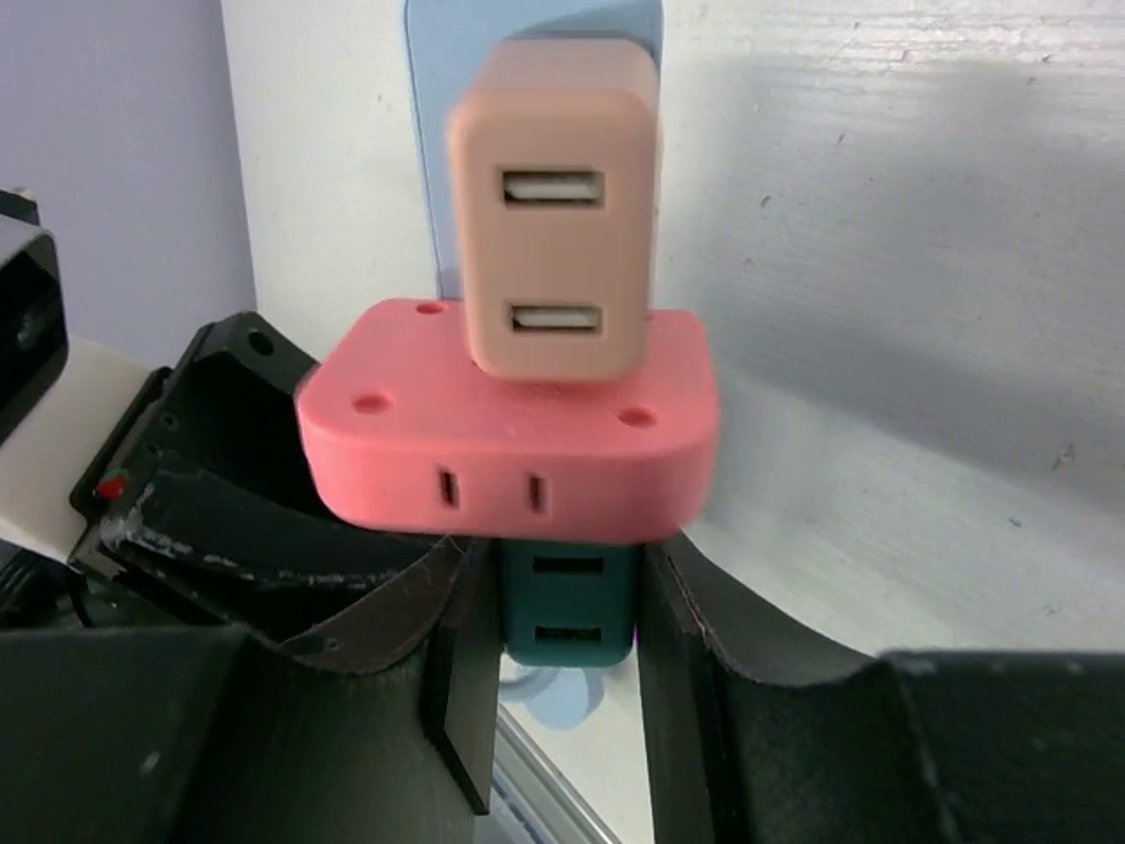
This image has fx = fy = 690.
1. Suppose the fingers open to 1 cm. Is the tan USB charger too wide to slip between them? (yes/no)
Yes
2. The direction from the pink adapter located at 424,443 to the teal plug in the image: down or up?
down
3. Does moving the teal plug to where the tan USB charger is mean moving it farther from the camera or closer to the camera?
closer
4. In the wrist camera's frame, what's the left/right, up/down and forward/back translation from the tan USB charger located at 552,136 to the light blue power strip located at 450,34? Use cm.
left 1.5, up 2.3 and forward 2.0
